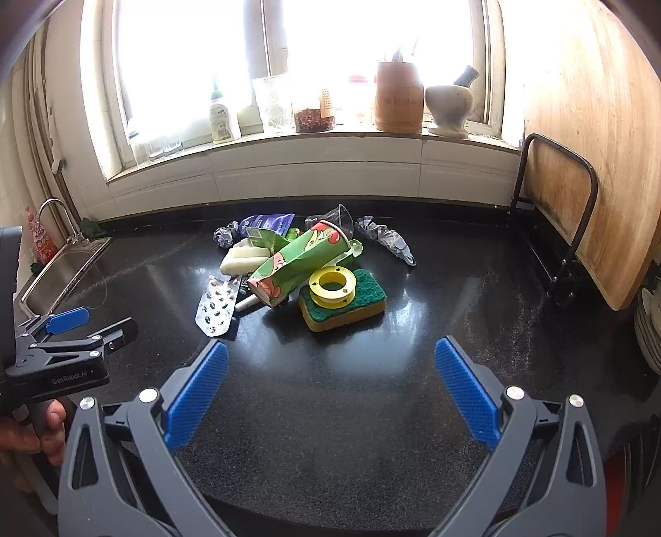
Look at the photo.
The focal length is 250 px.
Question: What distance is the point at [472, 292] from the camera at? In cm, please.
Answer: 33.8 centimeters

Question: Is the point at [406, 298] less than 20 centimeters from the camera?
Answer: no

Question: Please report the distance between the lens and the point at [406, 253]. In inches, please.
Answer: 15.5 inches

